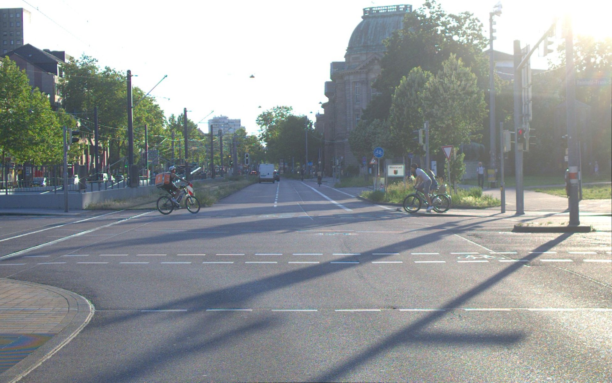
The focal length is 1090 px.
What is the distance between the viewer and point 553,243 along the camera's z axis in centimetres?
2293

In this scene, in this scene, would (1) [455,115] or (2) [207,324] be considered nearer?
(2) [207,324]

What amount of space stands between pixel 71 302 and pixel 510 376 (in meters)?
6.11

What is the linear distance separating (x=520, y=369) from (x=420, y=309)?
380cm

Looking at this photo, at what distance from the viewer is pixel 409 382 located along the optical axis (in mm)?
8029

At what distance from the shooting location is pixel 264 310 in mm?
12102

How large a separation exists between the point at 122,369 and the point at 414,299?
5439 millimetres

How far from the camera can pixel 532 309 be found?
12.3 metres

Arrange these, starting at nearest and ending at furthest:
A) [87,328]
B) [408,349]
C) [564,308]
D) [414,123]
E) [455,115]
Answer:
1. [408,349]
2. [87,328]
3. [564,308]
4. [455,115]
5. [414,123]

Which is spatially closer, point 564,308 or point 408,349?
point 408,349

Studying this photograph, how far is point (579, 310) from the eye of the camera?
1222 cm

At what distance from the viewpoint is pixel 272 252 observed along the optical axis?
20.8m

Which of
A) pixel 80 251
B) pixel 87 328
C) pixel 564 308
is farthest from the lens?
pixel 80 251

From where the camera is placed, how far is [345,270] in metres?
16.9

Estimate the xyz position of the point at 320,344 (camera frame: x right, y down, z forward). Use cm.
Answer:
(14, 140, 983)

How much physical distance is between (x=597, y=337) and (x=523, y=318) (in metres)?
1.34

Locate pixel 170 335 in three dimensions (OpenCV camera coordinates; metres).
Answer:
(-1.26, 1.38, 10.28)

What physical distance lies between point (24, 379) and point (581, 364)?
434cm

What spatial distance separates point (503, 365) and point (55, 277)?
348 inches

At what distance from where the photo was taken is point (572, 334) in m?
10.3

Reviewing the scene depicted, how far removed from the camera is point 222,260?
1872 centimetres

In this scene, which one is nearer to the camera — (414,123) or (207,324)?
(207,324)

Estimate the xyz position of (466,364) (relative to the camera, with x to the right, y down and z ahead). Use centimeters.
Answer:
(129, 140, 871)
